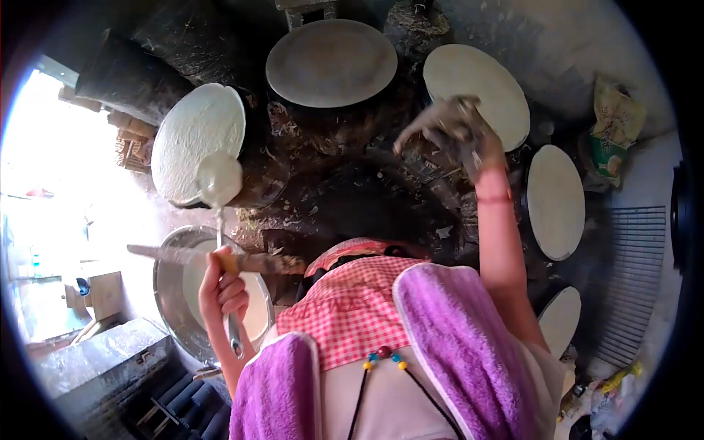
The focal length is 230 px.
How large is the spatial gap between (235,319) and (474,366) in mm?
305

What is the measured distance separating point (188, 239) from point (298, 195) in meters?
0.776

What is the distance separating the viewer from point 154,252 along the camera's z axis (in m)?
0.301

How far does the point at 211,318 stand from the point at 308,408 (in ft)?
0.684

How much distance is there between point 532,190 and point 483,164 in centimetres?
38.5

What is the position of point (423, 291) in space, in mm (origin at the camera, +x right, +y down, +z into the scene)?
(91, 86, 242)

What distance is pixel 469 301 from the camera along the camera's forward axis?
214 millimetres

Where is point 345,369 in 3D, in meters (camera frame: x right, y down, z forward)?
(0.001, 0.150, 0.187)

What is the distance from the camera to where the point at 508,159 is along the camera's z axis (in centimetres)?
62.7

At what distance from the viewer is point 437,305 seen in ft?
0.708

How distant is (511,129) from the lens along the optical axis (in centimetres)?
49.5

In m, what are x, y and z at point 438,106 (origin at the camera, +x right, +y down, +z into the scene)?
(0.178, -0.213, 0.367)

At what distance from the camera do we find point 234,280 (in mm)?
294

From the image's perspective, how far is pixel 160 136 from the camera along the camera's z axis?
528 mm

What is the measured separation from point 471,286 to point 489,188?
165mm

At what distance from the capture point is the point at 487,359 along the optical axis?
0.445 ft

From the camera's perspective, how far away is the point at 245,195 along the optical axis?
737 millimetres
